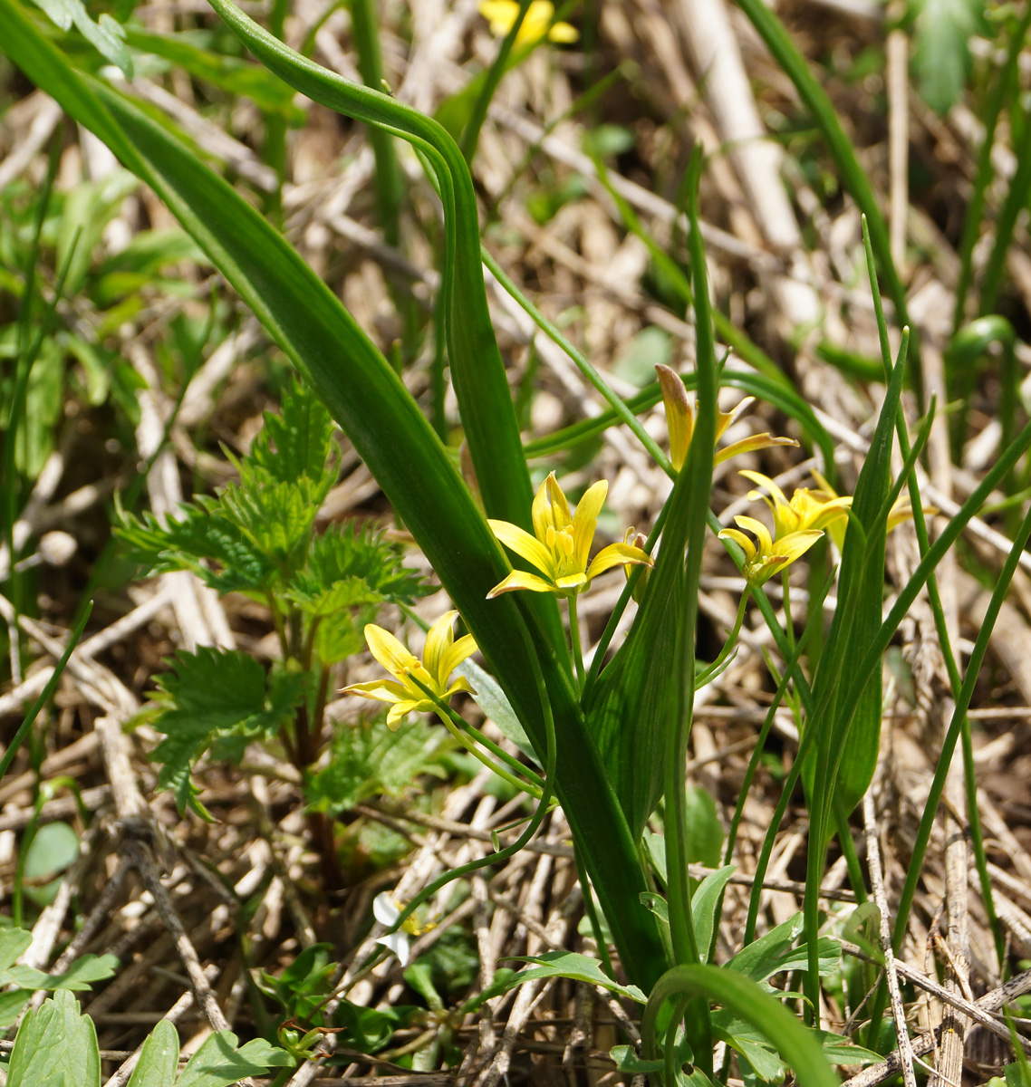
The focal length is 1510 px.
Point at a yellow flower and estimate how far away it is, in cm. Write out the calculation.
Location: (562, 543)
Opposite edges: (487, 593), (640, 548)
Size in pixels = √((640 − 487)² + (593 − 548)²) = 159 px
Physical size ≈ 2.8 cm
Distance = focal length × physical size / size in pixels = 1510 × 2.8 / 159 = 26.6 cm
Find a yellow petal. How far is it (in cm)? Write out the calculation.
Location: (677, 414)
Opposite edges: (668, 366), (682, 466)
Size in pixels = √((682 − 668)² + (466 − 366)²) = 101 px
Physical size ≈ 1.7 cm
Distance = focal length × physical size / size in pixels = 1510 × 1.7 / 101 = 25.4 cm
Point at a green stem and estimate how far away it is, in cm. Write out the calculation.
Location: (576, 642)
Opposite edges: (571, 597), (581, 691)
Size in pixels = √((581 − 571)² + (691 − 597)²) = 95 px
Physical size ≈ 1.7 cm
Distance = focal length × physical size / size in pixels = 1510 × 1.7 / 95 = 27.0 cm
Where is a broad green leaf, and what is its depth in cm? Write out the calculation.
Location: (573, 972)
Opposite edges: (508, 958), (646, 998)
Size in pixels = √((646 − 508)² + (998 − 958)²) = 144 px
Physical size ≈ 2.6 cm
Distance = focal length × physical size / size in pixels = 1510 × 2.6 / 144 = 27.3 cm
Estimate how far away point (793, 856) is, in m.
0.36
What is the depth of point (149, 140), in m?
0.26
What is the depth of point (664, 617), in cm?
26.0
